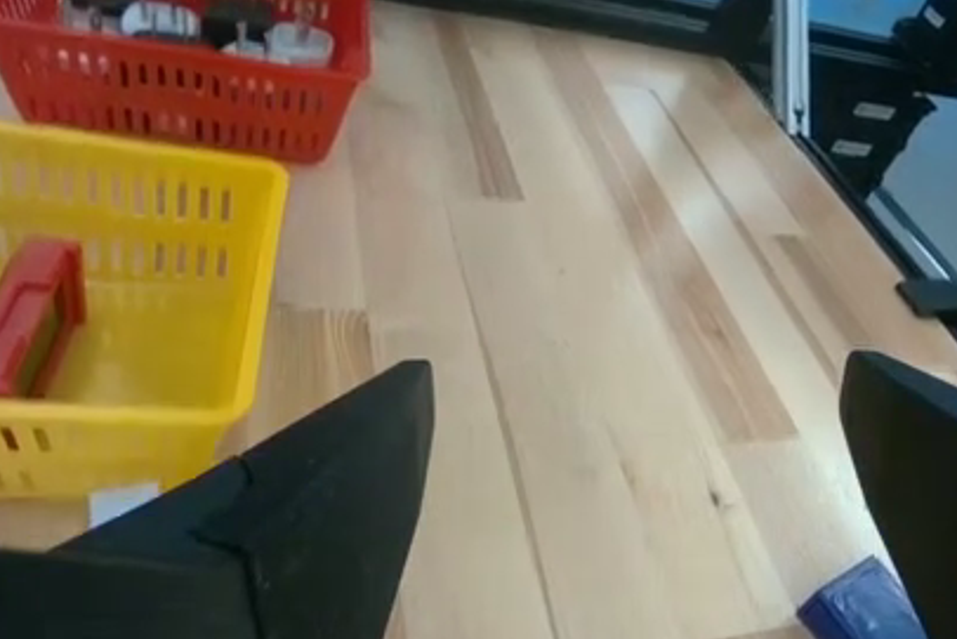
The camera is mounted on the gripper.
### To reach the red block near (x=31, y=317), does the blue block near (x=859, y=616) need to go left or right, judging by the image?
left

### vertically in the picture, does the blue block near (x=859, y=616) go down or up to reach the red block near (x=31, y=317)?
up

